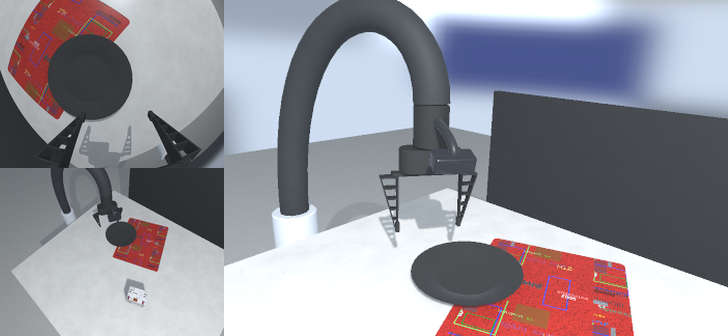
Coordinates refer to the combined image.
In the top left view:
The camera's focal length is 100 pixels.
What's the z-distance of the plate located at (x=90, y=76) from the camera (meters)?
Looks like 0.209 meters.
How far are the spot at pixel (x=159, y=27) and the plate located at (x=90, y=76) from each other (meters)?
About 0.202 meters.
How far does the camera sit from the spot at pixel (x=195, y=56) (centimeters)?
Approximately 20.6 centimeters.
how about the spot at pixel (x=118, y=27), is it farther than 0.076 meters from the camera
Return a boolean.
true
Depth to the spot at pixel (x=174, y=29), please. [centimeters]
18.8 centimeters, roughly.
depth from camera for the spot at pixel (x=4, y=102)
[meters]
Estimated at 0.285 meters.
